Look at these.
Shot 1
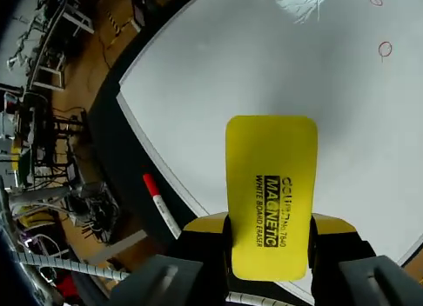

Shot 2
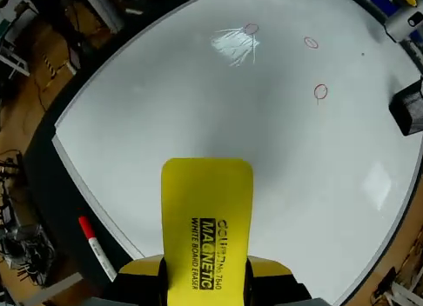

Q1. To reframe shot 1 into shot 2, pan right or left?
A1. Right.

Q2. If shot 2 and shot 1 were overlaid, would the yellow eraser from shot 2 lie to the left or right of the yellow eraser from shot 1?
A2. Left.

